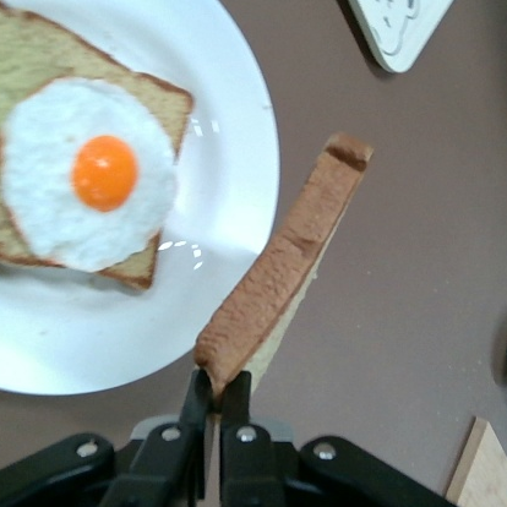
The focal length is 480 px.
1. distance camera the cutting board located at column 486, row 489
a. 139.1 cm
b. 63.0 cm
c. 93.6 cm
b
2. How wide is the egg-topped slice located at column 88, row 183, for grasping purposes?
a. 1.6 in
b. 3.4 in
b
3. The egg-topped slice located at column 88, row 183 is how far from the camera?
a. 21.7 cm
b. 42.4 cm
a
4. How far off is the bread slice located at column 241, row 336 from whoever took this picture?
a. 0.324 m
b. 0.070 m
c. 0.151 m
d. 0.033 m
c
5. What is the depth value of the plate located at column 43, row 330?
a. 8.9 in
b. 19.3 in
a
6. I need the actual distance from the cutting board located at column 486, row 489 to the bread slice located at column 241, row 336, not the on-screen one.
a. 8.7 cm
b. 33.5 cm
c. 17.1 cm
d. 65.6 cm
d
